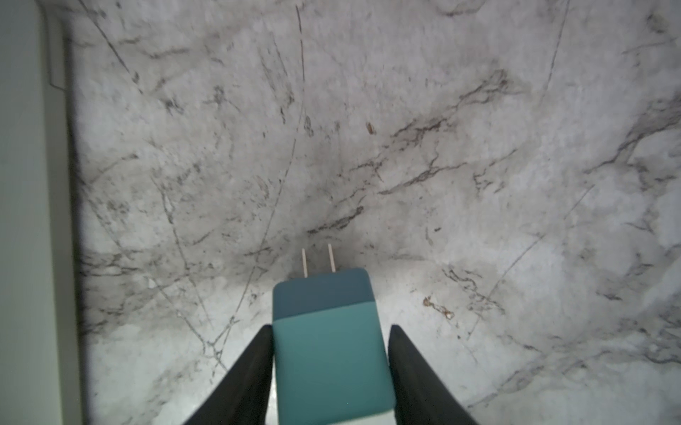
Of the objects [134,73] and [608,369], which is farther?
[608,369]

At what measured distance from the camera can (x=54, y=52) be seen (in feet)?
0.326

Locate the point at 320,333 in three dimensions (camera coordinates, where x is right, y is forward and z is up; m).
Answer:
(-0.004, 0.082, -0.041)

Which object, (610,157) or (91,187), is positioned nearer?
(91,187)

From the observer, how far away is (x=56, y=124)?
98 millimetres

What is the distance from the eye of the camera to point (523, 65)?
123 mm

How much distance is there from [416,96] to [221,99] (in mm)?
95

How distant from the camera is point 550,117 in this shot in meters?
0.126

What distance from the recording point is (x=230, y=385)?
0.065 metres

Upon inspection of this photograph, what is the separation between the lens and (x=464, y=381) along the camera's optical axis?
0.132 m

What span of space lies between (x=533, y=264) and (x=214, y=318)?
6.73 inches

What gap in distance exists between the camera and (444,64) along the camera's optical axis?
0.120m

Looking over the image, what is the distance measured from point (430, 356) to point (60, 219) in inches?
7.22

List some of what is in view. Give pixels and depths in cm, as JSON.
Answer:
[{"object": "teal laptop charger", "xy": [328, 350], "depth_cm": 8.0}]

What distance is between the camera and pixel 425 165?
122 millimetres

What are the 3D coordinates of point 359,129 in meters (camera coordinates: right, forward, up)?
(0.013, 0.118, 0.036)

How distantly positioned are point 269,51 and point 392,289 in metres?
0.125

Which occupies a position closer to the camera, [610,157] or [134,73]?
[134,73]
